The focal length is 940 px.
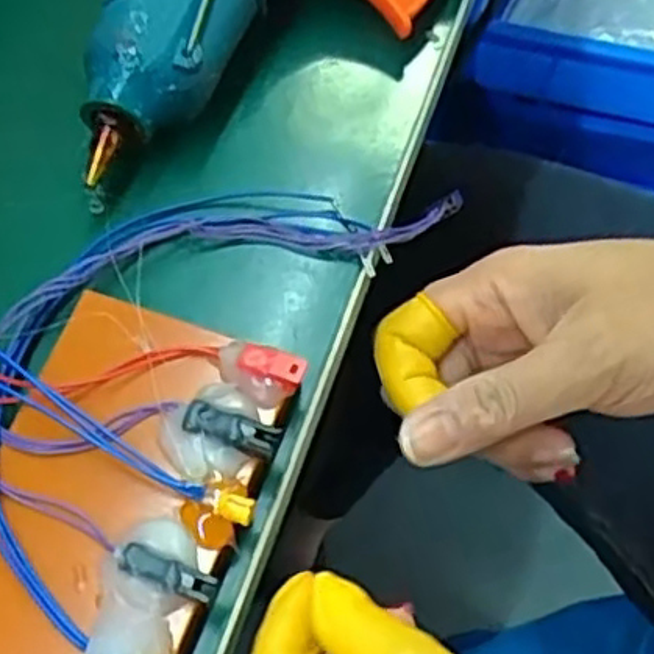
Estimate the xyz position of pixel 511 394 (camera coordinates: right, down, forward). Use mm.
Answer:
(56, 21, 294)

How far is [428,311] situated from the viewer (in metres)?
0.33

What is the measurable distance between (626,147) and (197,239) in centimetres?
53.1

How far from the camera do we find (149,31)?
0.995 feet

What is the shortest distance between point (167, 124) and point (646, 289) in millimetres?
161

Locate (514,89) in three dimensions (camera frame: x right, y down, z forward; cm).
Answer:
(13.4, -17.0, 71.1)

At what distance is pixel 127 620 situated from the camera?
0.755 ft

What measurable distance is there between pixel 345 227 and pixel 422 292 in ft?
0.12

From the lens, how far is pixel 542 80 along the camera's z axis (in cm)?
70.8

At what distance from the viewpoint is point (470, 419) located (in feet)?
0.97

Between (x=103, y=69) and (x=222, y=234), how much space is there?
65mm

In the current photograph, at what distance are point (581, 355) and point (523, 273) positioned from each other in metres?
0.04

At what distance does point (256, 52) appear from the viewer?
13.20 inches

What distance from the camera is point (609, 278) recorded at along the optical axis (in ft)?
1.00

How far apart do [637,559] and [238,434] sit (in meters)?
0.31

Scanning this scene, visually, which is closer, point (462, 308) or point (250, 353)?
point (250, 353)

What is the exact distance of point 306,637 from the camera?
9.31 inches

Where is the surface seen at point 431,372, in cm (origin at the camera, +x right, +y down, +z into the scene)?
(3.5, 1.6, 32.1)

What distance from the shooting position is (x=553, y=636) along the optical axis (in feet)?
2.13
